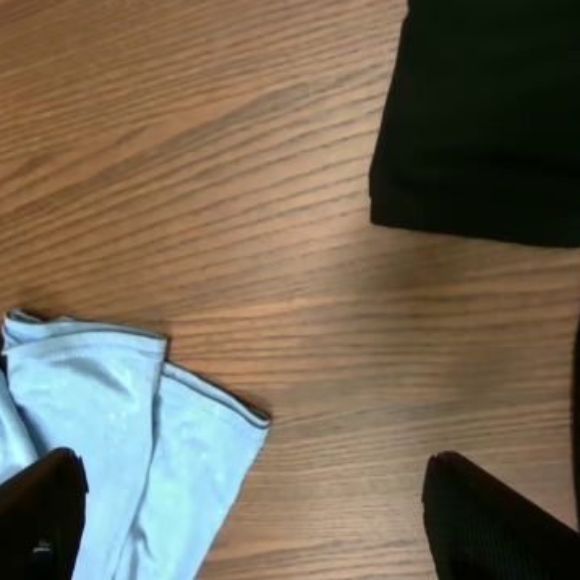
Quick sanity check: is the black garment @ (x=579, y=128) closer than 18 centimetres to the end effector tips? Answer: No.
